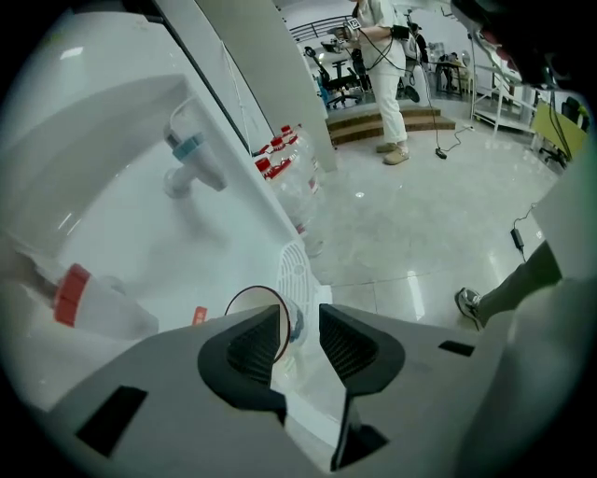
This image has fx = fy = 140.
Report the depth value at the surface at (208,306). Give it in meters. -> about 0.129 m
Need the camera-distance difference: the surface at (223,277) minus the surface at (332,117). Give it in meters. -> about -1.713 m
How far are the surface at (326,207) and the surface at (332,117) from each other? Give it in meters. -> about 1.991 m
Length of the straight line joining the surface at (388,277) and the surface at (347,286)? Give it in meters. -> about 0.197 m
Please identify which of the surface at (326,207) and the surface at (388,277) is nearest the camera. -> the surface at (388,277)
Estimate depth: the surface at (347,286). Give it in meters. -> about 0.634 m
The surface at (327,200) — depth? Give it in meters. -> about 1.058 m
